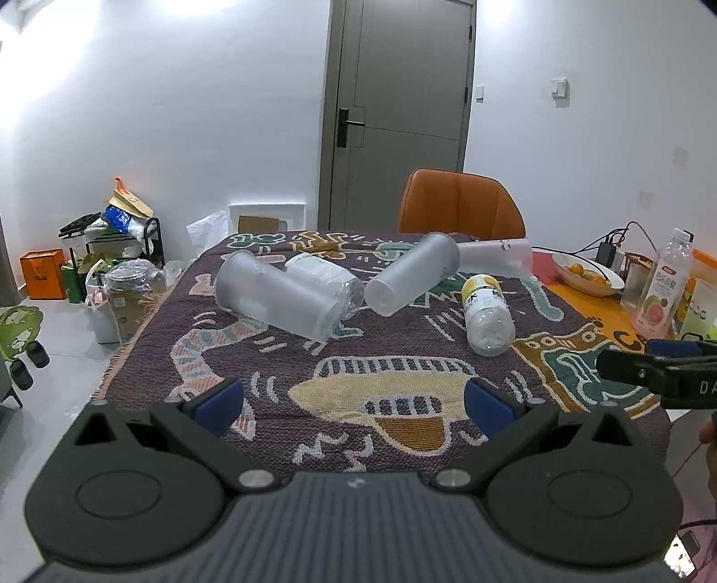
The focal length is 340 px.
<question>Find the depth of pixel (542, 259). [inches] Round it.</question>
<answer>31in</answer>
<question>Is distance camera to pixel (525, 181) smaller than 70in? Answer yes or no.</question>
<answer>Yes</answer>
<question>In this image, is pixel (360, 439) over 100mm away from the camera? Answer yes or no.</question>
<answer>Yes</answer>
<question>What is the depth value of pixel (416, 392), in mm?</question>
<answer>327mm</answer>
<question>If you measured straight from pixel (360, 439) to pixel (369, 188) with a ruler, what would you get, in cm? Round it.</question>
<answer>179cm</answer>
